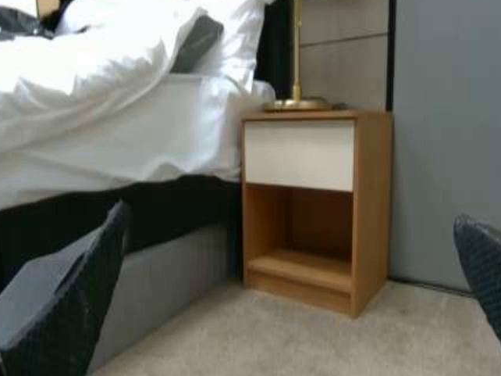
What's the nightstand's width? 1.5 feet
